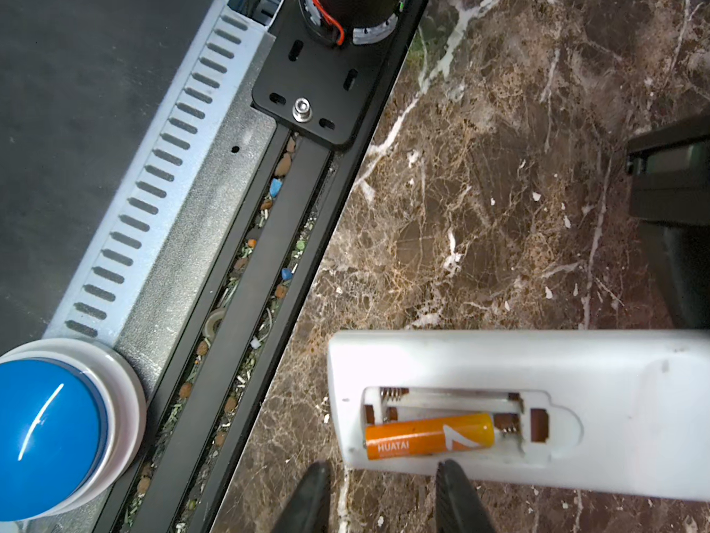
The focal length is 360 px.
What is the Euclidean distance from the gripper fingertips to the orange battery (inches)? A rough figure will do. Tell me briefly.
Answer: Distance from the fingertips to the orange battery: 1 inch.
